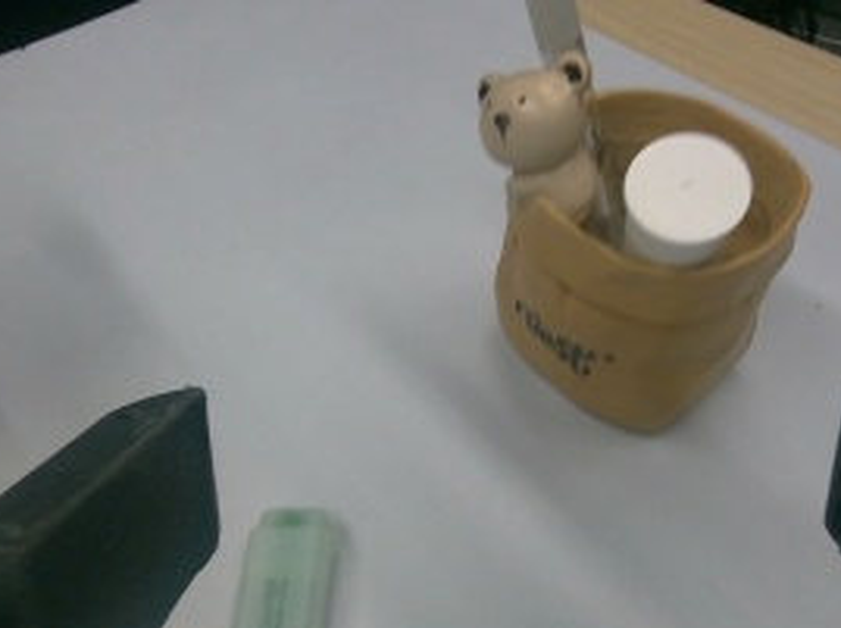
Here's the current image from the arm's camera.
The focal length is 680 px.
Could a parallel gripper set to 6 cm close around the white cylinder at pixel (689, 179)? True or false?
true

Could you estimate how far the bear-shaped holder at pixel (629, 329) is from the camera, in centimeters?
I'd estimate 18.1 cm.

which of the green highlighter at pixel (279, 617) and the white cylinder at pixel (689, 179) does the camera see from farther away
The green highlighter.

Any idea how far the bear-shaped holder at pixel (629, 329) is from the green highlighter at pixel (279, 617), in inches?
Best guess: 4.8 in.

